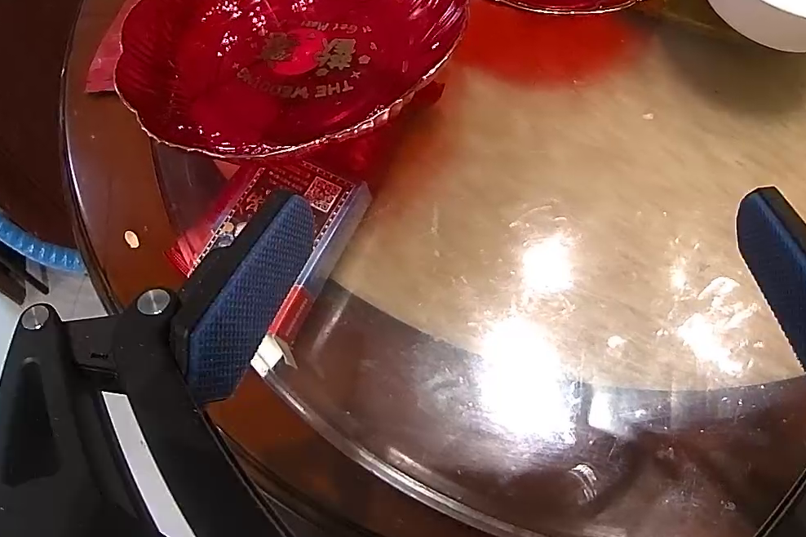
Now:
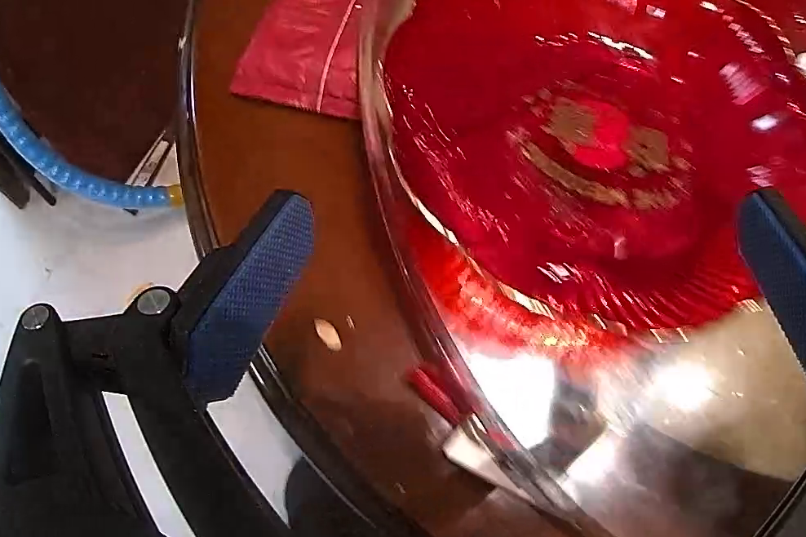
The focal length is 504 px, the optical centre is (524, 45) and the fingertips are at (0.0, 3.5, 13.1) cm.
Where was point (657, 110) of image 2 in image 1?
[349, 25]
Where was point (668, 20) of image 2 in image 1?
out of view
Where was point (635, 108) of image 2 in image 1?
[331, 27]
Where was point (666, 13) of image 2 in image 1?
out of view
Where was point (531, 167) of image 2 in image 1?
[246, 86]
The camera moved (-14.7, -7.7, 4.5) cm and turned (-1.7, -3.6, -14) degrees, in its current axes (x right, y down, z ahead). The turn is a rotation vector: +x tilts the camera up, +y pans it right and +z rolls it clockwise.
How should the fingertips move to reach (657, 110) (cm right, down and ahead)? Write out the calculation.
Match in image 1: (349, 25)
Lens distortion: small
Corrected for the turn = (349, 25) rotated by (1.7, 3.6, 14) degrees = (395, -27)
Shift in x = 395 − 657 = -262 px
Pixels from centre = 395 − 524 = -129 px
Depth = (focal length × move right − pixels from centre × move ahead) ÷ shift = (504 × (-14.7) − (-129) × 4.5) ÷ (-262) = (-7408.8 − (-580.5)) ÷ (-262) = -6828.3 ÷ (-262) = 26.1 cm
Right of the camera ≈ 7.1 cm
Down from the camera ≈ 3.5 cm
From the fingertips = (right, down, depth) − fingertips = (7.1, 3.5, 26.1) − (0.0, 3.5, 13.1) = (7.1, 0.0, 13.0) cm
Between the fingers? no
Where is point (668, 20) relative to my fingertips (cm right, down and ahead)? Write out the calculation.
Match in image 1: out of view, so can't triangulate
Depth by eye ≈ 26.0 cm
Right of the camera ≈ 7.6 cm
Down from the camera ≈ -1.3 cm
From the fingertips = (right, down, depth) − fingertips = (7.6, -1.3, 26.0) − (0.0, 3.5, 13.1) = (7.6, -4.8, 12.9) cm
Between the fingers? no
